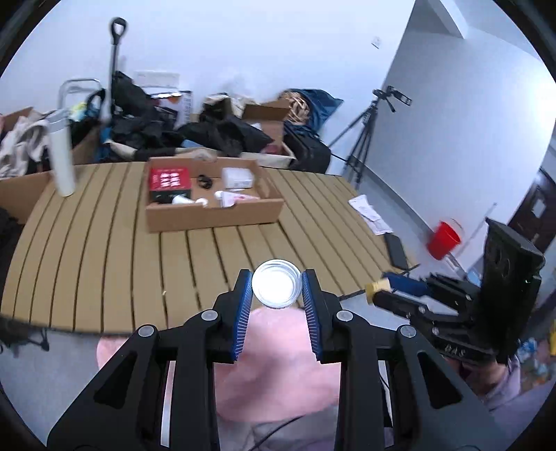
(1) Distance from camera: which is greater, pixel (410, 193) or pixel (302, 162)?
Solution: Pixel (410, 193), I'd say.
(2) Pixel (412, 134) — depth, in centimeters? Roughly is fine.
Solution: I'd say 201 centimetres.
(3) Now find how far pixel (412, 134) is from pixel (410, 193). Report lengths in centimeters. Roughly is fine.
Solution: Straight line: 71 centimetres.
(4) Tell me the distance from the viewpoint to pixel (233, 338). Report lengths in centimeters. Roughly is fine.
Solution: That's 7 centimetres.
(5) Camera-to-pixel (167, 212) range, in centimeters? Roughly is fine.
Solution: Pixel (167, 212) sits about 37 centimetres away.
